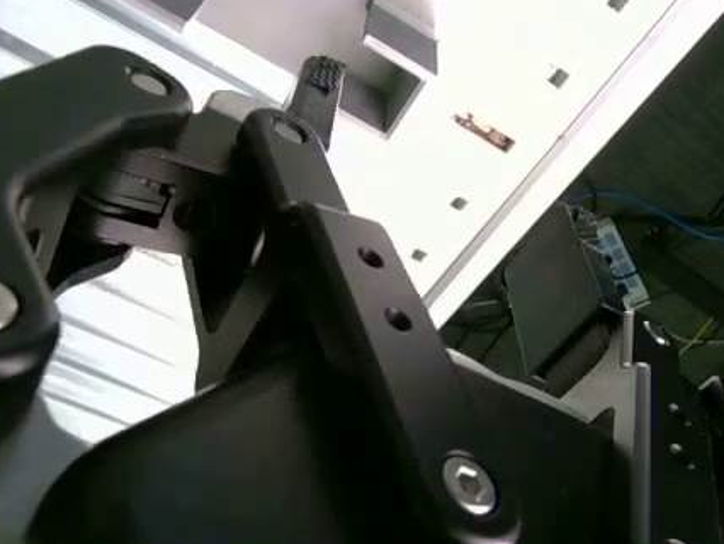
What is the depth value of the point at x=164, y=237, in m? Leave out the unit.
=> 0.112
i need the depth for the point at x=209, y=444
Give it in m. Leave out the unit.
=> 0.068
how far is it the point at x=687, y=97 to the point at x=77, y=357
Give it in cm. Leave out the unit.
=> 103.8
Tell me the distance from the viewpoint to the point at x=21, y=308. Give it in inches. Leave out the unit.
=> 2.5
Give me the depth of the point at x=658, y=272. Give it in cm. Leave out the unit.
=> 131.7
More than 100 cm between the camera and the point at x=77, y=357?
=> Nope
